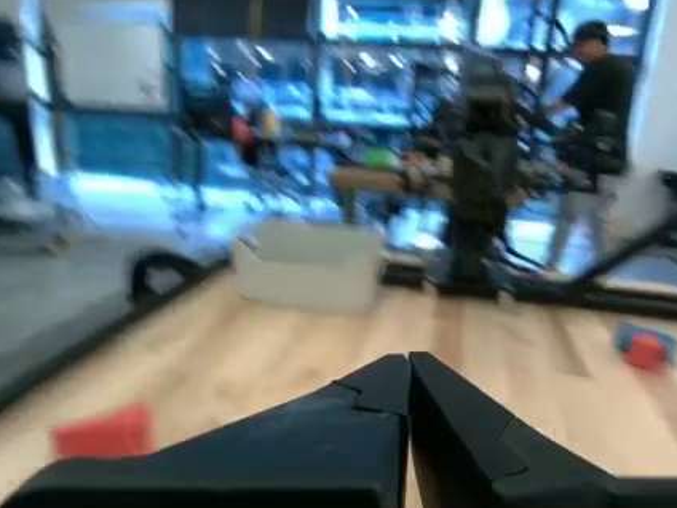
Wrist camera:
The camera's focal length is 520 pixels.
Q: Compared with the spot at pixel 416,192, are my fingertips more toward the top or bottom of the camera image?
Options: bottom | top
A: bottom
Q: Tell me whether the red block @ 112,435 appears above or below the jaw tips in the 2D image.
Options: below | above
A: below
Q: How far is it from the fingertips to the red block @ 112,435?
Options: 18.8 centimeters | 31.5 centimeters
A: 31.5 centimeters
